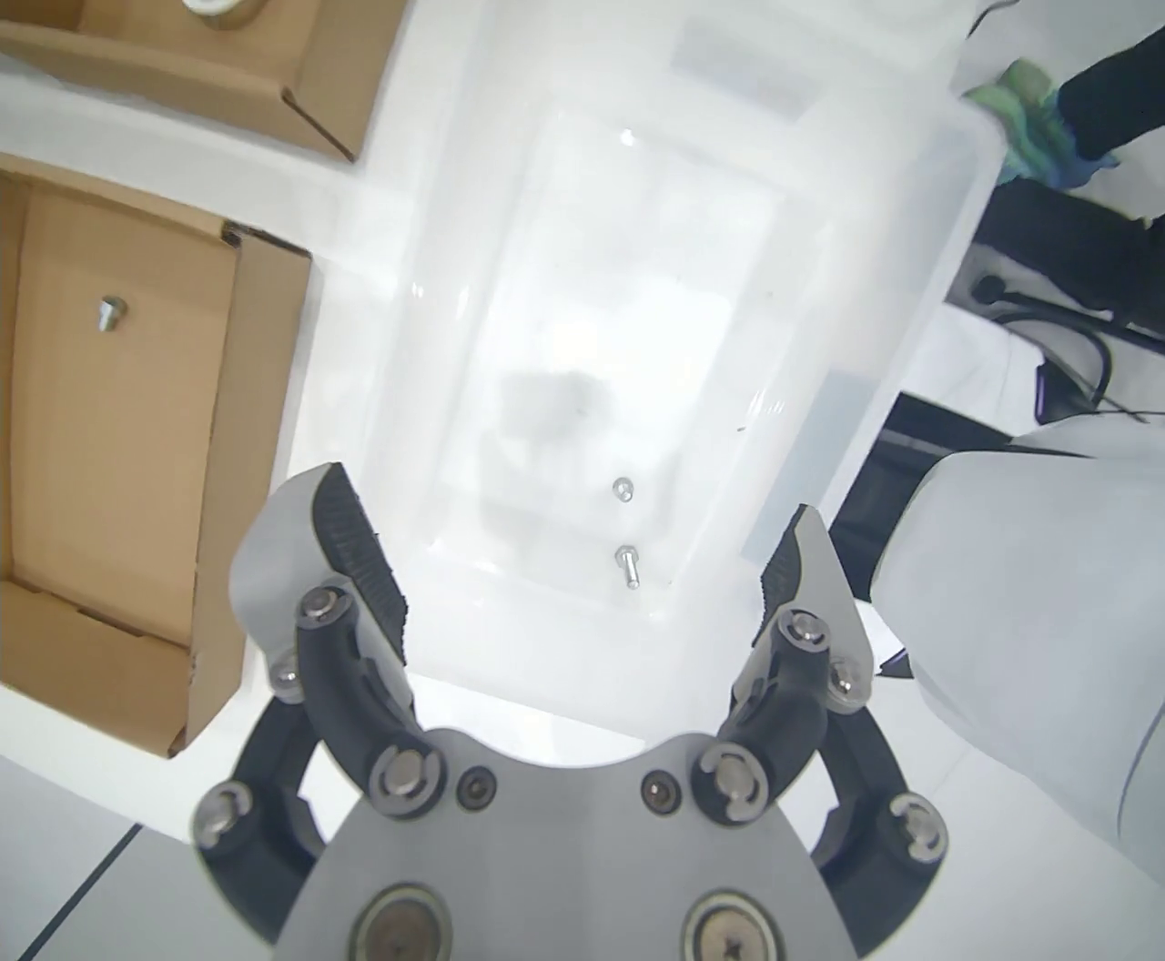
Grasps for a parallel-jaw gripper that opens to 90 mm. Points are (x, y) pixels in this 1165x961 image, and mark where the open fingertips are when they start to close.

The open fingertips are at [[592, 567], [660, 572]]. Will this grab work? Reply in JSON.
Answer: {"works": true}

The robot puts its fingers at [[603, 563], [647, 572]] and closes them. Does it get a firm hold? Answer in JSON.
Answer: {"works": true}

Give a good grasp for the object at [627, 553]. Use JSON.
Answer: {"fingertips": [[600, 577], [660, 551]]}

